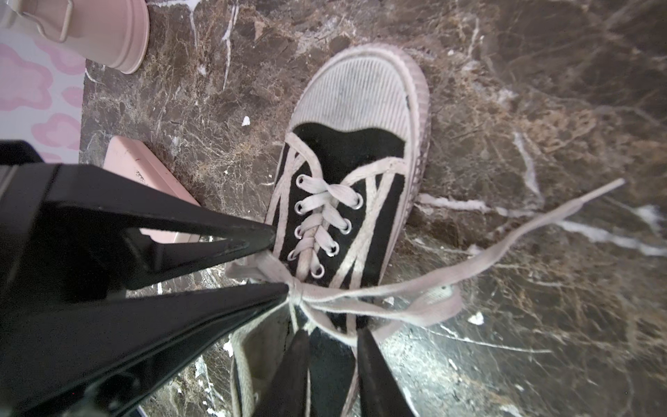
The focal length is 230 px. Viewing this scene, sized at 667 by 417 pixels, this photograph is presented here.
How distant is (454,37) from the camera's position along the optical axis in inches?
5.46

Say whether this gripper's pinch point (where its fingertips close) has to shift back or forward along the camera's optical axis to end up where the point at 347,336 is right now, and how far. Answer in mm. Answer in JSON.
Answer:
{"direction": "forward", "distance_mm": 24}

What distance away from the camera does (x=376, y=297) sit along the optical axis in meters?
0.128

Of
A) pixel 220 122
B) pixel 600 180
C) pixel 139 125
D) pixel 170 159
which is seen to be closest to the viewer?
pixel 600 180

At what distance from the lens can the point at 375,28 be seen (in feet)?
0.524

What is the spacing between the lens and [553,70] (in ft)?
0.393

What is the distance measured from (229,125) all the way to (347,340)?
208 millimetres

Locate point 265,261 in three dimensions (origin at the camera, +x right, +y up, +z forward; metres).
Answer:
(-0.037, -0.026, 0.126)

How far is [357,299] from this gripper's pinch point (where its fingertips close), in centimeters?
3.2

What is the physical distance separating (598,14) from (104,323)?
0.229m

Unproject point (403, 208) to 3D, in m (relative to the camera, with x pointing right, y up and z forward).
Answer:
(0.038, 0.001, 0.126)

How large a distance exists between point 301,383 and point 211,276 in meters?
0.222

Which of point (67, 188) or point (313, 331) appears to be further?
point (313, 331)

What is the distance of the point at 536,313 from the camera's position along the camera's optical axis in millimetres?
128

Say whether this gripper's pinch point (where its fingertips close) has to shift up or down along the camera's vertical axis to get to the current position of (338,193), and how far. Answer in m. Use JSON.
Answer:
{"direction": "up", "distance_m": 0.059}

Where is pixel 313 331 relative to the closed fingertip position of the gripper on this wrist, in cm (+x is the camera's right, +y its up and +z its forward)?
(-1.0, -1.3, 3.5)

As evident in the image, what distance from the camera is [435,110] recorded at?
145 mm

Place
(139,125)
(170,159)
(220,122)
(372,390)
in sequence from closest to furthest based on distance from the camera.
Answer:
1. (372,390)
2. (220,122)
3. (170,159)
4. (139,125)

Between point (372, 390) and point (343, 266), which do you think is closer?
point (372, 390)

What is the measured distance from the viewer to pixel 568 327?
0.122 metres

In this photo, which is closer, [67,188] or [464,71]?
[67,188]

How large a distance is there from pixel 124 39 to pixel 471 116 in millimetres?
371

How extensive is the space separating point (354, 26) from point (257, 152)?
121mm

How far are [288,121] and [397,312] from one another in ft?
0.520

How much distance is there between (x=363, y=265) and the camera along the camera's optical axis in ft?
0.411

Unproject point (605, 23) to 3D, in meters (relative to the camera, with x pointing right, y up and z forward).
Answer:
(0.129, 0.083, 0.111)

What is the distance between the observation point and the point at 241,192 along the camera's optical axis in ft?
0.741
